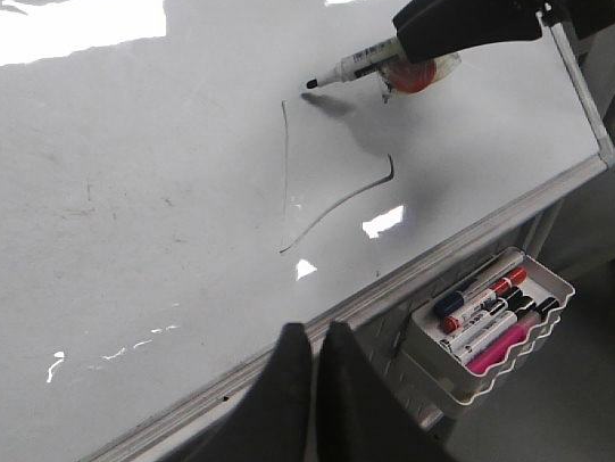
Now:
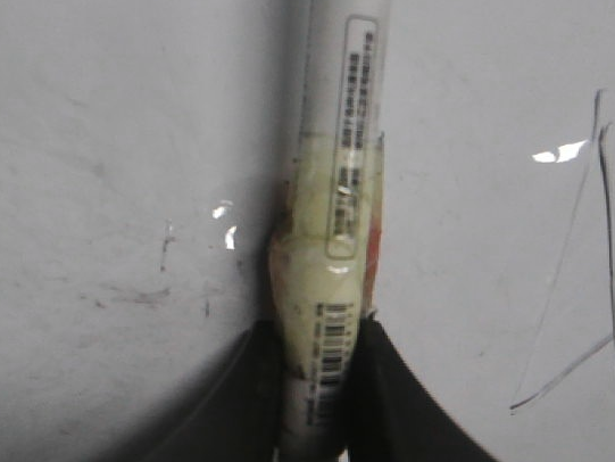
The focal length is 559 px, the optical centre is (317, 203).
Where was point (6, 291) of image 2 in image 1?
[22, 209]
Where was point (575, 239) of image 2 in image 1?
[287, 165]
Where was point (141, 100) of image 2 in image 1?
[66, 123]
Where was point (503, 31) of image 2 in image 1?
[223, 77]
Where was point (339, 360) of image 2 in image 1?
moved
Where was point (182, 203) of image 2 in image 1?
[93, 165]
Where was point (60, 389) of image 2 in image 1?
[55, 252]
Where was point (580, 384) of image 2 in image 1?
[310, 234]
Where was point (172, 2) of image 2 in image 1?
[71, 81]
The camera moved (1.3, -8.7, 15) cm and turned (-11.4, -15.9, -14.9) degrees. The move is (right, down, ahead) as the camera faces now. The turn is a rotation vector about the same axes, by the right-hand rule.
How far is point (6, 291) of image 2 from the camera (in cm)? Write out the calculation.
Same point in image 1: (22, 209)
Lens distortion: small
Without the rotation = (22, 209) rotated by (11.4, 15.9, 14.9) degrees = (214, 50)
Parallax in y = 50 - 291 = -241 px
Pixels from centre = 50 - 203 = -153 px
Depth = (focal length · move down - pixels from centre · move ahead) / parallax = (559 · (-8.7) - (-153) · 15) / (-241) = (-4863.3 - (-2295)) / (-241) = -2568.3 / (-241) = 10.7 cm
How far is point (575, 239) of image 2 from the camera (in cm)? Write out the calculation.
Same point in image 1: (287, 165)
Lens distortion: small
Without the rotation = (287, 165) rotated by (11.4, 15.9, 14.9) degrees = (472, 62)
Parallax in y = 62 - 239 = -177 px
Pixels from centre = 62 - 203 = -141 px
Depth = (focal length · move down - pixels from centre · move ahead) / parallax = (559 · (-8.7) - (-141) · 15) / (-177) = (-4863.3 - (-2115)) / (-177) = -2748.3 / (-177) = 15.5 cm
